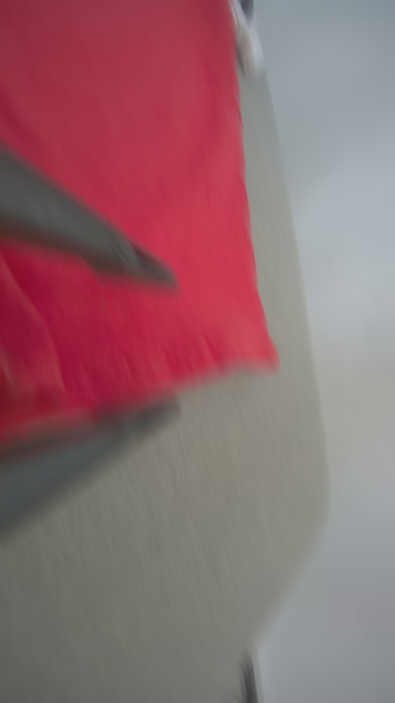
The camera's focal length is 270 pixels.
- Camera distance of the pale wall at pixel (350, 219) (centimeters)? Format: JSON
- {"result_cm": 40.3}
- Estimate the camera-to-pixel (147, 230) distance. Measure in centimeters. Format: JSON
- {"result_cm": 13.8}
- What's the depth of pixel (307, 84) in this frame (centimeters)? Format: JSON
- {"result_cm": 41.5}
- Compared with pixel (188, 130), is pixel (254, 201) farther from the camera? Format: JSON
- {"result": true}
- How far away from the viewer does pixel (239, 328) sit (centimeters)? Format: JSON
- {"result_cm": 17.4}
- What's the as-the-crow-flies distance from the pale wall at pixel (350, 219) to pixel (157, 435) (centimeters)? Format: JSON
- {"result_cm": 44.2}
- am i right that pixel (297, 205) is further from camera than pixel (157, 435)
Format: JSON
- {"result": true}
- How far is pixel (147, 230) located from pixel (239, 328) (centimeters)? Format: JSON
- {"result_cm": 8.0}
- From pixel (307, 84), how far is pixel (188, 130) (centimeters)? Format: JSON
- {"result_cm": 42.2}
